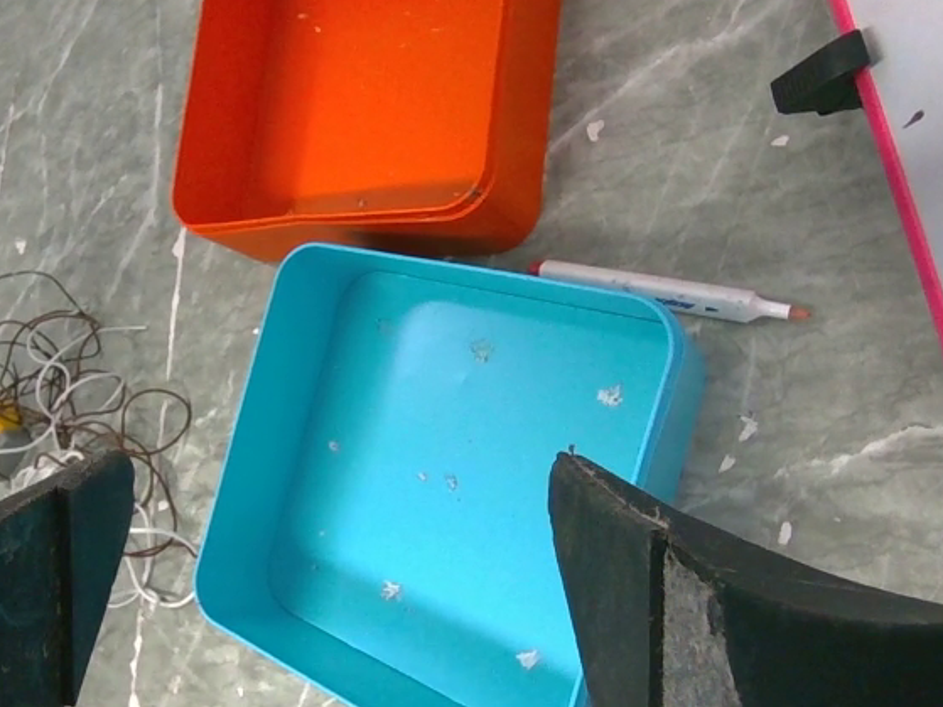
The blue tray @ x=441, y=370 lies roughly 210 mm from the fingertips.
Only counting the approach direction, the marker @ x=734, y=304 is forward of the fingertip plane by 121 mm.
From where the picture was taken, the orange bin @ x=366, y=127 is about 397 mm away.
The arm's lateral step to align the jaws with the marker @ x=734, y=304 is 147 mm right.
Relative to the jaws, the side-to-side position of the orange bin @ x=366, y=127 is 4 mm right.
